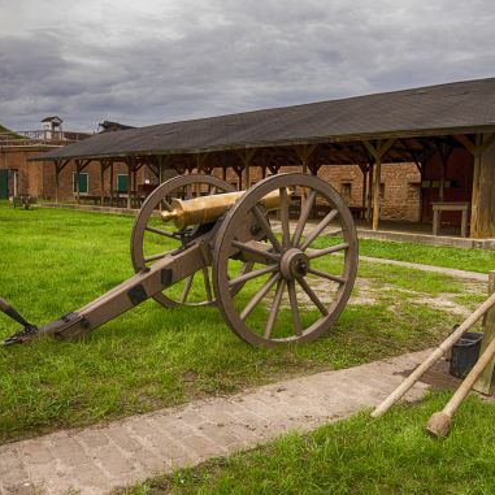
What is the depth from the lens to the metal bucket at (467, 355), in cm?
368.4
